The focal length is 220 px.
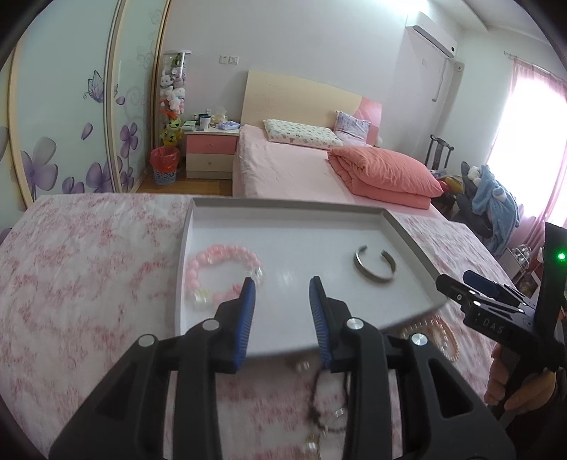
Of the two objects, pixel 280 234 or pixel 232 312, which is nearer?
pixel 232 312

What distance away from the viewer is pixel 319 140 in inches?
65.35

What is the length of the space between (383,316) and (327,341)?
0.613ft

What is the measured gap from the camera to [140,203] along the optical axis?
0.959 ft

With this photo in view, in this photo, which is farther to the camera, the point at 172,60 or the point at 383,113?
the point at 383,113

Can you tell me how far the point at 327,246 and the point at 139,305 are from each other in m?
0.246

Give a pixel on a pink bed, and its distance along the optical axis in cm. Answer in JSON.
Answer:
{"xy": [293, 166], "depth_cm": 131.2}

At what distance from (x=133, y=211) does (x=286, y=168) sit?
42.63 inches

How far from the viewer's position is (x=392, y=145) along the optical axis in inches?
94.13

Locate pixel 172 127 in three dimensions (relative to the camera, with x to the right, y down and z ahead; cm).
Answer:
(-95.5, -89.8, 156.9)

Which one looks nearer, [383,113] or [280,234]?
[280,234]

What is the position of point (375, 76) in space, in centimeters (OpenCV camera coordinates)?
(101.2, -169.4, 177.6)

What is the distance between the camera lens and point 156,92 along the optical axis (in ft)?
4.719

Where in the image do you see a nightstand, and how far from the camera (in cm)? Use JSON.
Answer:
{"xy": [209, 152], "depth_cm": 170.1}

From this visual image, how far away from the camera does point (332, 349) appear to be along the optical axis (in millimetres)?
68

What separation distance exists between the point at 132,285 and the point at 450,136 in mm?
3354

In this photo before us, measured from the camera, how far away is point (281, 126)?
5.566 feet

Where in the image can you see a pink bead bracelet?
(220,271)

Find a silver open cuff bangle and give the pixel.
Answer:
(374, 264)

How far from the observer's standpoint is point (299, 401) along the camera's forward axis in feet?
0.452

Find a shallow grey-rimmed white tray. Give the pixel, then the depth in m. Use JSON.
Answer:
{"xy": [284, 207], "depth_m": 0.315}

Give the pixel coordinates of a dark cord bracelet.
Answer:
(319, 399)

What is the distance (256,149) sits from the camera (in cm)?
142.7
